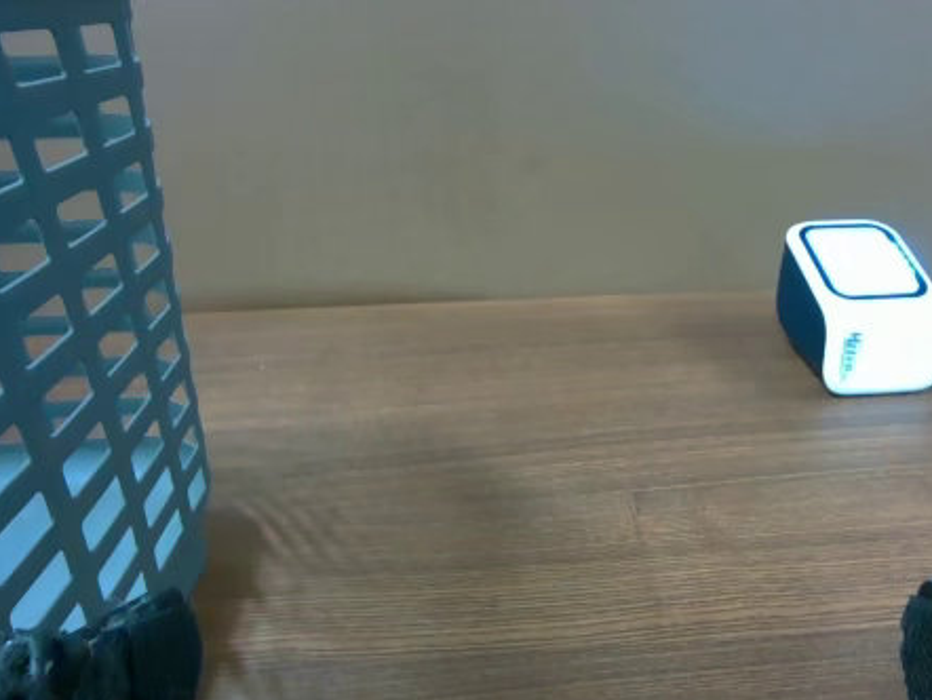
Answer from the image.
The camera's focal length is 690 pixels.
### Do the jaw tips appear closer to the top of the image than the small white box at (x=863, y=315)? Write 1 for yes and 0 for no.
0

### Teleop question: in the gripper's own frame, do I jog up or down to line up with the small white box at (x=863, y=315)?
down

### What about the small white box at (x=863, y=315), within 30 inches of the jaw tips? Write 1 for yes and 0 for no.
1

